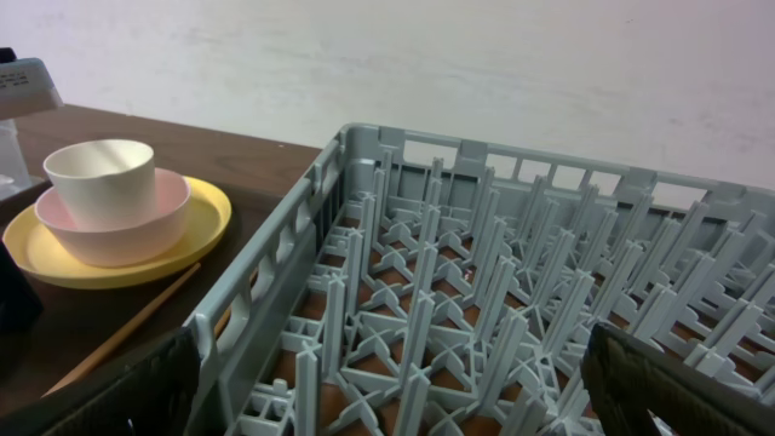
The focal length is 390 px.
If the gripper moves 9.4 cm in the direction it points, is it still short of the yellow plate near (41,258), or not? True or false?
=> true
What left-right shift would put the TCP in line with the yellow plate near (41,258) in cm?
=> left 29.5
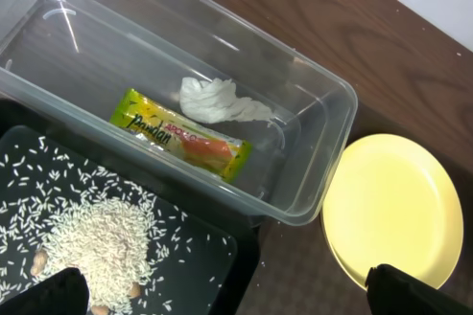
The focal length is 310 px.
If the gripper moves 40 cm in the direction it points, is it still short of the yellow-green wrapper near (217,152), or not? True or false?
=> false
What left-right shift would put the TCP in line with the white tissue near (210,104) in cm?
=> left 1.4
